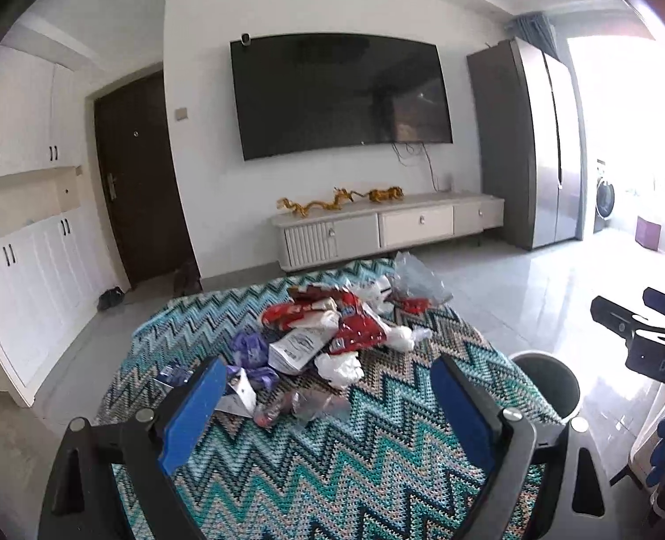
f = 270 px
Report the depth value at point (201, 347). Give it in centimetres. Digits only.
40.8

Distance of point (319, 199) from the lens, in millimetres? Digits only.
1814

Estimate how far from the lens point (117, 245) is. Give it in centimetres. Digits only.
204.6

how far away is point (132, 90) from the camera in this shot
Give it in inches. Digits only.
62.1

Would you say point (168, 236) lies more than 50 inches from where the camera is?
yes

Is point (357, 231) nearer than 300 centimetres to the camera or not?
yes

